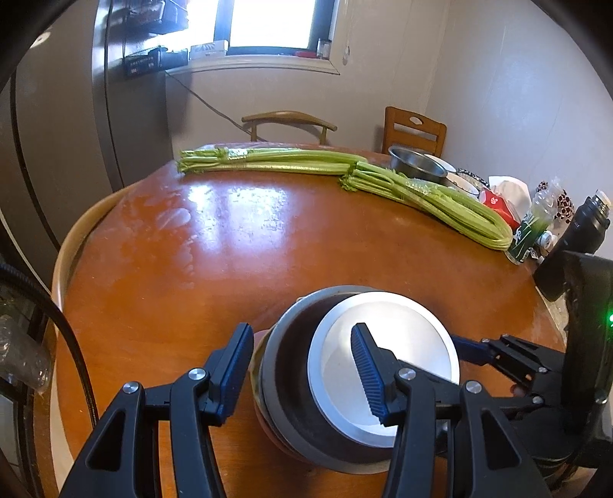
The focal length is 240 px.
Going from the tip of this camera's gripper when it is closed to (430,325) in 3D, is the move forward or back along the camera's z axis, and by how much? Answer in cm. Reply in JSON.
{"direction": "forward", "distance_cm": 2.5}

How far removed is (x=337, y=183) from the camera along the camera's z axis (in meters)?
0.469

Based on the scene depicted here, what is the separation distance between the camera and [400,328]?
0.537ft

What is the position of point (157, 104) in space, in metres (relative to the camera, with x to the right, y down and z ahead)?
(-0.704, -0.779, 0.752)

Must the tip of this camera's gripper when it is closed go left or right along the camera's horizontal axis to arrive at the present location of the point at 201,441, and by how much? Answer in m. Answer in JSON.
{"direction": "left", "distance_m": 0.028}

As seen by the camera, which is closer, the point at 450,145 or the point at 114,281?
the point at 114,281

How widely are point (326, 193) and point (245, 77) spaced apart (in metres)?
1.013

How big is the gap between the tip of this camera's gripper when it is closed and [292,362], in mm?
31

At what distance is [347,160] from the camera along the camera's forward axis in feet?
1.534

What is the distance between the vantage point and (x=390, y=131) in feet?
3.321

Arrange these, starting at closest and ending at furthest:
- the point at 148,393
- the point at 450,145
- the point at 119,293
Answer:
the point at 148,393
the point at 119,293
the point at 450,145

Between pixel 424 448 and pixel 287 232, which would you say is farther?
pixel 287 232

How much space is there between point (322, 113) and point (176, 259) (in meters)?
1.223

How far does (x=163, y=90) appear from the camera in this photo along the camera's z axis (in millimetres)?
766

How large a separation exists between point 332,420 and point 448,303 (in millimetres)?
263

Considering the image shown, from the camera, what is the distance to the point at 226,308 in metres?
0.243

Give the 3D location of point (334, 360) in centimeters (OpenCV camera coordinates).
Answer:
(2.0, 6.1, 14.3)

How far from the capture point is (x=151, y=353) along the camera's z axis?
0.627 ft

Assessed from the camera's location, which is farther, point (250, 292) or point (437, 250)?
point (437, 250)

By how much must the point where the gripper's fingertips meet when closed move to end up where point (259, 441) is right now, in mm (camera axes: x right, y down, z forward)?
(-38, 114, 27)

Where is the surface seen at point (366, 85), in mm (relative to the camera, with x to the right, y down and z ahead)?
(351, -1031, 1005)

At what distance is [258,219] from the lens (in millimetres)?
354

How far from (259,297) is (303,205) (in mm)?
201

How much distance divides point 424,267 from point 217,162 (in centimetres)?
44.2

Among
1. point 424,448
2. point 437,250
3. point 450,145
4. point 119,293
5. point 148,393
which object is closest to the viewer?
point 424,448

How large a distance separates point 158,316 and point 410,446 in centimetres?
26.0

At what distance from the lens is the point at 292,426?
0.374 ft
